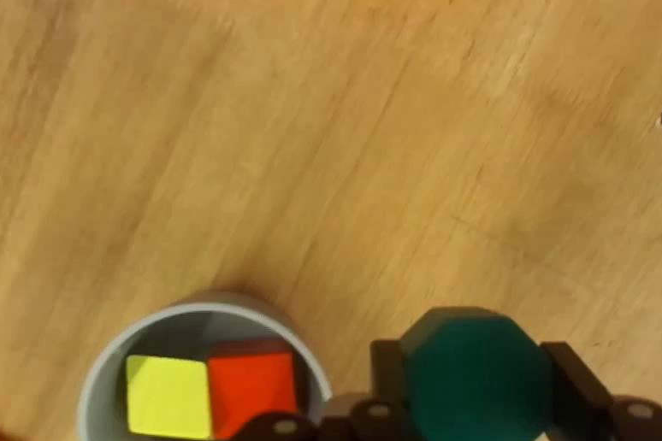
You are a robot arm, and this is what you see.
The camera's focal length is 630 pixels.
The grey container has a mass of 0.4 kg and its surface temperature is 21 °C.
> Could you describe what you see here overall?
A round grey container holding a yellow block and a red-orange block sits on a brown wood-grain surface. Beside it, at the bottom of the view, are dark gripper parts with a dark green, roughly octagonal shape between them. The rest of the surface is mostly bare.
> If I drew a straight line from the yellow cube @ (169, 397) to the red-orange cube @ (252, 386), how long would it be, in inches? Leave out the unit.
1.2
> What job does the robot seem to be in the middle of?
Probably sorting blocks into a cup
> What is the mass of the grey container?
The grey container has a mass of 0.4 kg.
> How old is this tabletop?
I can't tell the tabletop's age from a photo.
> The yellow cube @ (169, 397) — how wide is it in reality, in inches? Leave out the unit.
1.2
